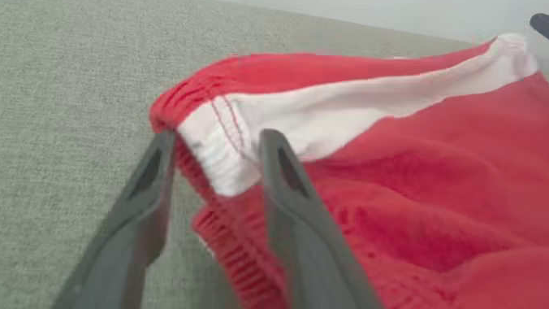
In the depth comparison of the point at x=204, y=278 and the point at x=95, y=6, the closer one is the point at x=204, y=278.
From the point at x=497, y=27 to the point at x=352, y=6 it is 0.228 meters.
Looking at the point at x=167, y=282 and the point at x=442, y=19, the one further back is the point at x=442, y=19.
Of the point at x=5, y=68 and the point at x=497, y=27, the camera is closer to the point at x=5, y=68.
